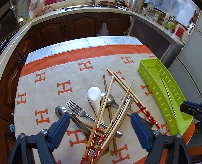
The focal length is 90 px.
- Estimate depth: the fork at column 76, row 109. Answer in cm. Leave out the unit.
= 22.2
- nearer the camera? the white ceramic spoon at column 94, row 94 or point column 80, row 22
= white ceramic spoon at column 94, row 94
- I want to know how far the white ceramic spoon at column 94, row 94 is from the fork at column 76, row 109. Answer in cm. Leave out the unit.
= 6.3
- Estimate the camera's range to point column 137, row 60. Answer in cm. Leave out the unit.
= 36.6
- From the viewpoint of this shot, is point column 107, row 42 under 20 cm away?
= No.
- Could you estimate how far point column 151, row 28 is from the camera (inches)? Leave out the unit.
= 25.4
